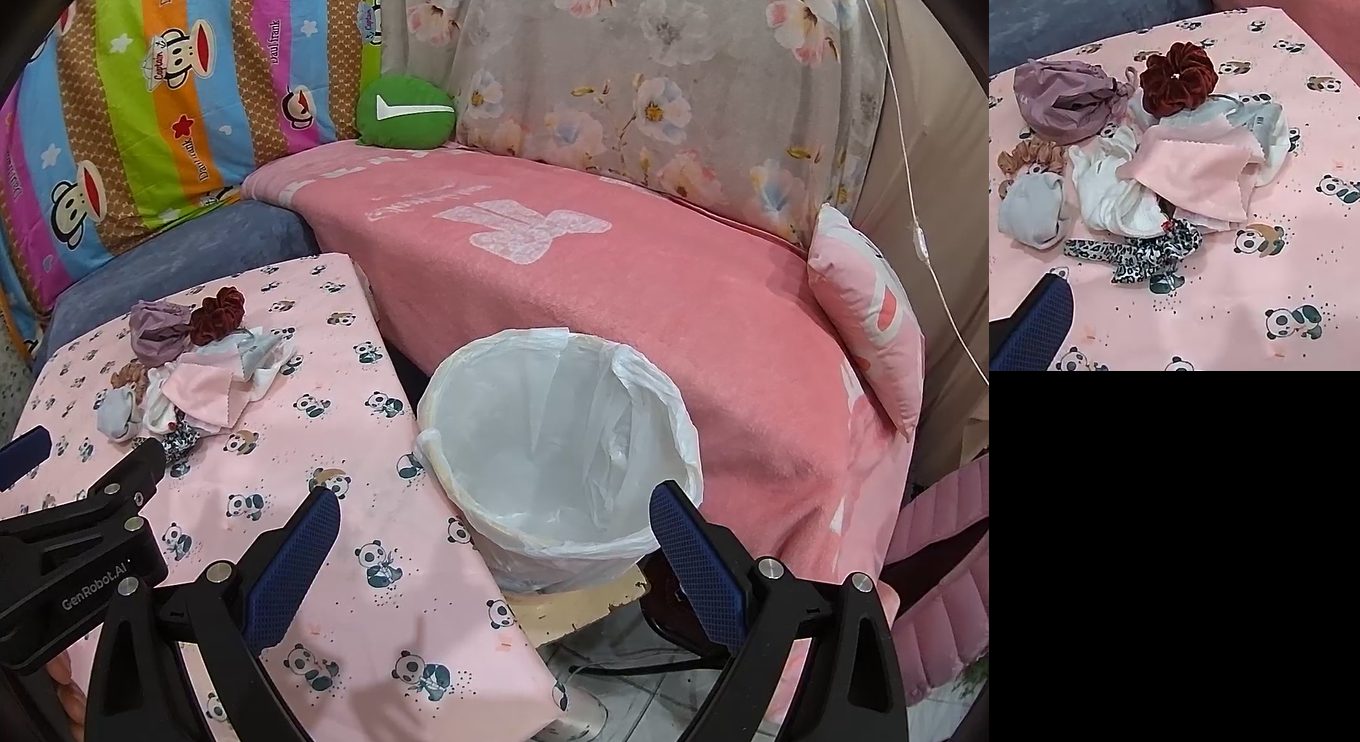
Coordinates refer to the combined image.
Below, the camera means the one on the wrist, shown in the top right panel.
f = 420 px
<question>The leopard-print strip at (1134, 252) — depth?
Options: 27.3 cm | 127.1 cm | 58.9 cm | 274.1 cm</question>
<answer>27.3 cm</answer>
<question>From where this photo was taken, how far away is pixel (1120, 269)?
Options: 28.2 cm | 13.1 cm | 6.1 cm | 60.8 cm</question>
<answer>28.2 cm</answer>
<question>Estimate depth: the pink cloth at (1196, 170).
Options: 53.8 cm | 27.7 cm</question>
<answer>27.7 cm</answer>
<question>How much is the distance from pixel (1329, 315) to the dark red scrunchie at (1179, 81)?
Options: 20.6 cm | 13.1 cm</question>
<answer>20.6 cm</answer>
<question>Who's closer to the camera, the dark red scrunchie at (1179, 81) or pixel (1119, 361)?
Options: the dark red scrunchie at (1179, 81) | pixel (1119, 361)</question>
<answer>pixel (1119, 361)</answer>
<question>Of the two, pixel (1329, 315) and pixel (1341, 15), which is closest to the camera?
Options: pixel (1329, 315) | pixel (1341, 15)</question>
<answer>pixel (1329, 315)</answer>
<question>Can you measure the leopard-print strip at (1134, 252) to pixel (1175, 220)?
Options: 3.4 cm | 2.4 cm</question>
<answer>3.4 cm</answer>
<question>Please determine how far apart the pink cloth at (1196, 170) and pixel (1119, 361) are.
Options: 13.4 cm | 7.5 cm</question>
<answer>13.4 cm</answer>
